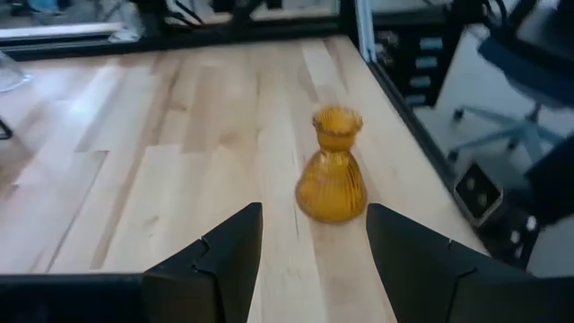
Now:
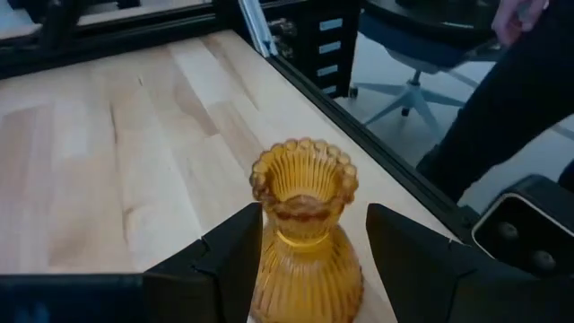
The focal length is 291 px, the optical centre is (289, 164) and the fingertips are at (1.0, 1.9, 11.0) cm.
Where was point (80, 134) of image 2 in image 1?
[238, 86]
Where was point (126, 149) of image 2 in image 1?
[263, 100]
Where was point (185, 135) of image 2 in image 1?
[298, 99]
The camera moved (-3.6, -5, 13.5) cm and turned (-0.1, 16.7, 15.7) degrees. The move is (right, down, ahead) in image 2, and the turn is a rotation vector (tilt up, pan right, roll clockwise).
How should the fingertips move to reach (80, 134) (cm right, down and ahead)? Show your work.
In image 1: (238, 86)
Lens distortion: too large to triangulate
Depth: about 27.0 cm
Right of the camera: about -19.7 cm
Down from the camera: about -2.9 cm
From the fingertips = (right, down, depth) - fingertips = (-19.7, -2.9, 27.0) - (1.0, 1.9, 11.0) = (-20.7, -4.8, 16.0) cm
Between the fingers? no
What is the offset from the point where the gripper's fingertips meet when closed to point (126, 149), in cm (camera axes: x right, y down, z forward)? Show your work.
In image 1: (263, 100)
Lens distortion: small
With the camera's turn undone = (263, 100) rotated by (0.1, -16.7, -15.7) degrees = (155, 117)
Parallax in y = 117 - 149 = -32 px
Pixels from centre = 117 - 164 = -47 px
Depth = (focal length * move down - pixels from centre * move ahead) / parallax = (291 * (-5) - (-47) * 13.5) / (-32) = (-1455 - (-634.5)) / (-32) = -820.5 / (-32) = 25.6 cm
Right of the camera = (x - centre x) * depth / focal length = (126 - 289) * 25.6 / 291 = -14.3 cm
Down from the camera = (y - centre y) * depth / focal length = (149 - 164) * 25.6 / 291 = -1.3 cm
From the fingertips = (right, down, depth) - fingertips = (-14.3, -1.3, 25.6) - (1.0, 1.9, 11.0) = (-15.3, -3.2, 14.6) cm
Between the fingers? no
